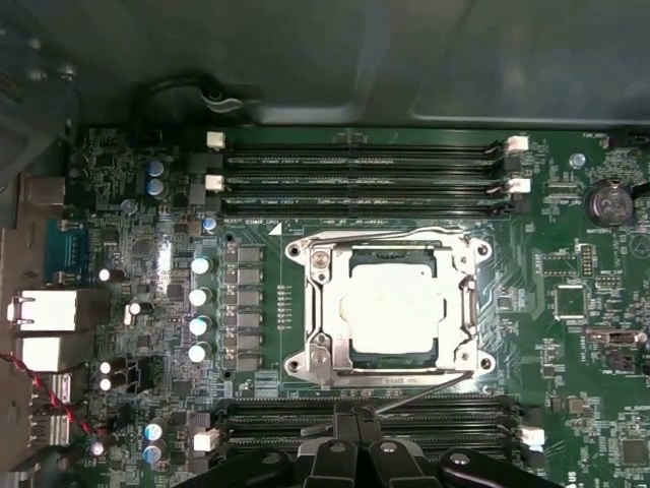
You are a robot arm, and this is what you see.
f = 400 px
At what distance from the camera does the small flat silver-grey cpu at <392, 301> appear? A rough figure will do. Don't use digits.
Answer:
Nineteen centimetres
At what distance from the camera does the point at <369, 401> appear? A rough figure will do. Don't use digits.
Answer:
Nineteen centimetres
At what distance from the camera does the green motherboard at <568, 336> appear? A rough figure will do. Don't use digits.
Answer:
Twenty centimetres
